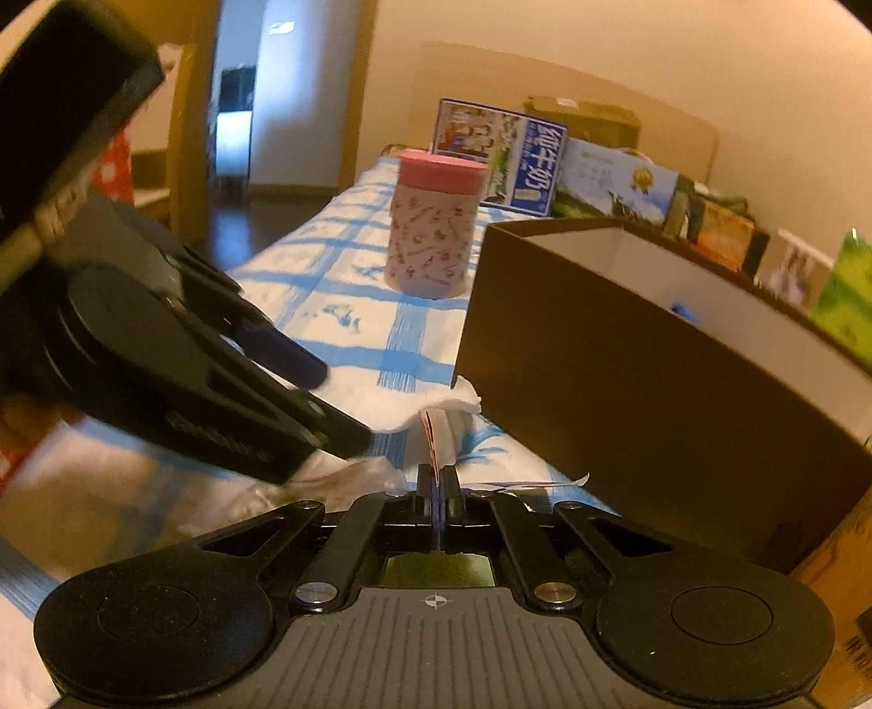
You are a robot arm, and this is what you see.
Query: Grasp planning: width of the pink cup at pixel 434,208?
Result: 7.7 cm or so.
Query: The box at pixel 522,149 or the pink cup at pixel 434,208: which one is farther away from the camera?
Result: Probably the box.
